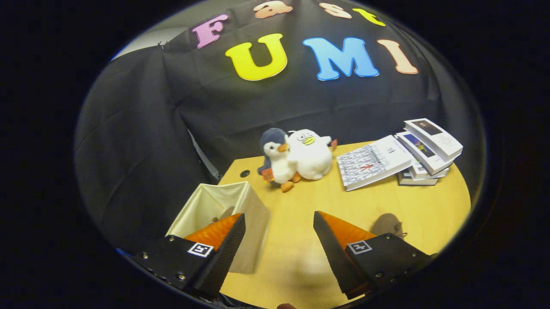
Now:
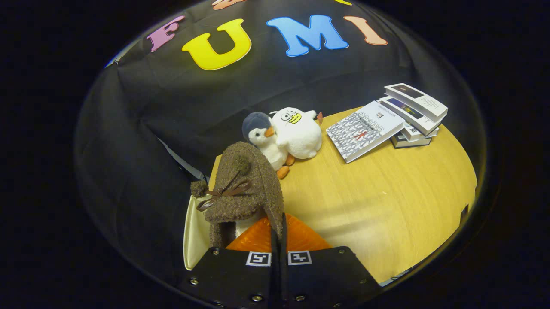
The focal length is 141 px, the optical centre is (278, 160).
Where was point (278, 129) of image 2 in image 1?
[291, 147]
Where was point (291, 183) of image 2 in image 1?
[291, 197]
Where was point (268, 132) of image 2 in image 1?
[281, 147]
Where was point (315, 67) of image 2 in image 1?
[342, 93]
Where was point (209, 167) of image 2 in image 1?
[225, 168]
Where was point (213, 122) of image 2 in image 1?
[240, 129]
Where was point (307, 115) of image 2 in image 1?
[322, 140]
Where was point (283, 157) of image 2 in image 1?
[290, 173]
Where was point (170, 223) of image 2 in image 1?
[170, 206]
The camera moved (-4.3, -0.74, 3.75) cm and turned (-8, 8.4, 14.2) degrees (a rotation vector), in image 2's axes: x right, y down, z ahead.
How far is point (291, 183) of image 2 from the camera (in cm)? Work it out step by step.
In image 1: (291, 197)
Lens distortion: too large to triangulate
Estimated depth ≈ 44.0 cm
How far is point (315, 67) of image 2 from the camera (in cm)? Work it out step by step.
In image 1: (342, 93)
Lens distortion: too large to triangulate
Estimated depth ≈ 50.8 cm
